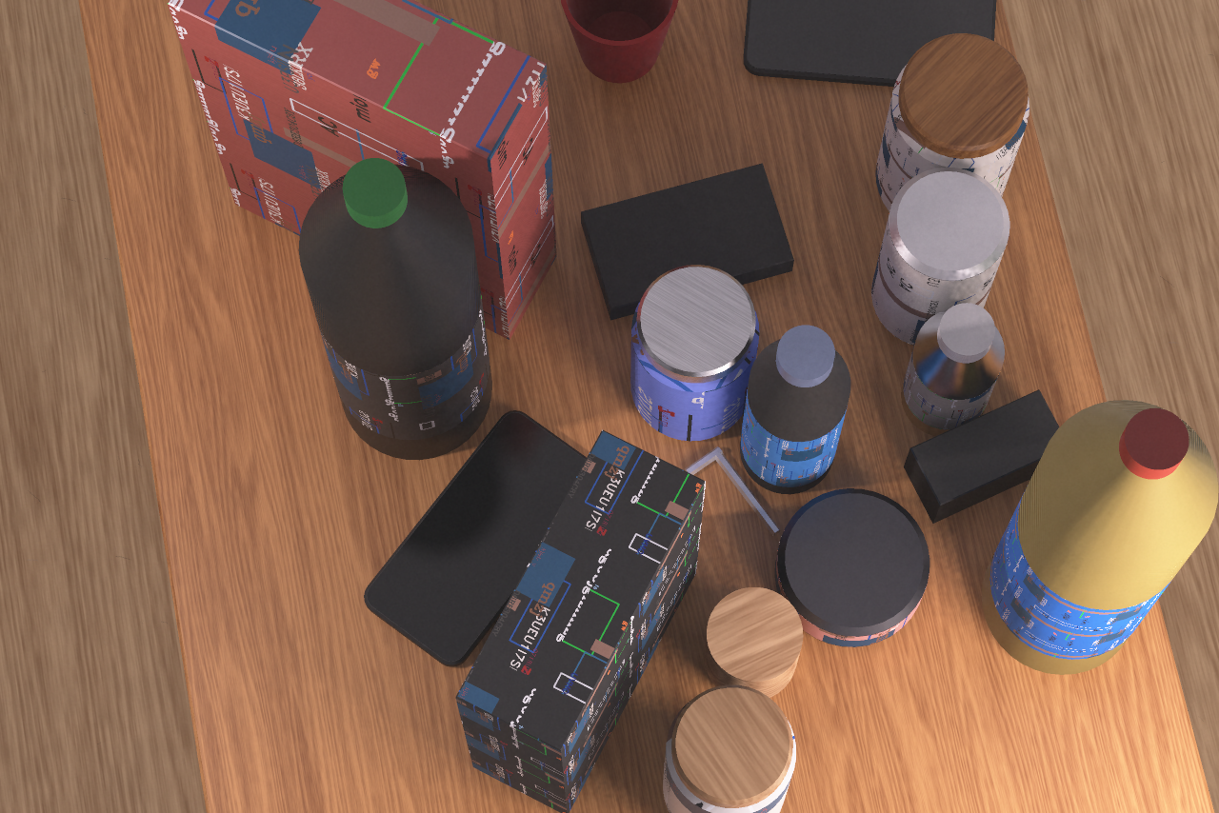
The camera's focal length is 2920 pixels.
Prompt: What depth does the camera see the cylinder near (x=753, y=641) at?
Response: 1.59m

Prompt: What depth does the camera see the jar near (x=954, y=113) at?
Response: 1.60m

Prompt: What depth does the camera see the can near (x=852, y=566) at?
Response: 1.62m

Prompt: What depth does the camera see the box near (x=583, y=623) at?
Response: 1.45m

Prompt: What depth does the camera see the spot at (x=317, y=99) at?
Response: 1.48m

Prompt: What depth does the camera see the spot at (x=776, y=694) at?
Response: 1.63m

